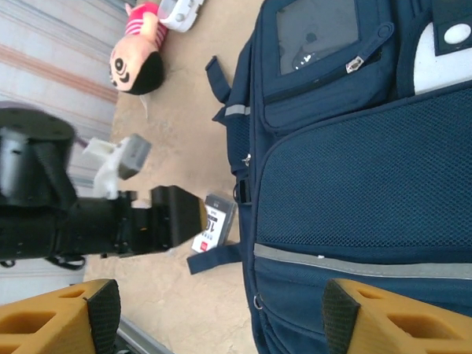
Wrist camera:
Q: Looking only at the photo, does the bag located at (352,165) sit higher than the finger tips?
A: Yes.
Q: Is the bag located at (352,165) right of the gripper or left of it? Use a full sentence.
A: Relative to my fingers, the bag located at (352,165) is on my right.
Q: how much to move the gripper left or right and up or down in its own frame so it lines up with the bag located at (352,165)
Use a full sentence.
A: To center the bag located at (352,165) on the tool axis, the gripper moves 0.097 meters right and 0.021 meters down.
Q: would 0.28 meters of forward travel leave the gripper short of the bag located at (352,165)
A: No.
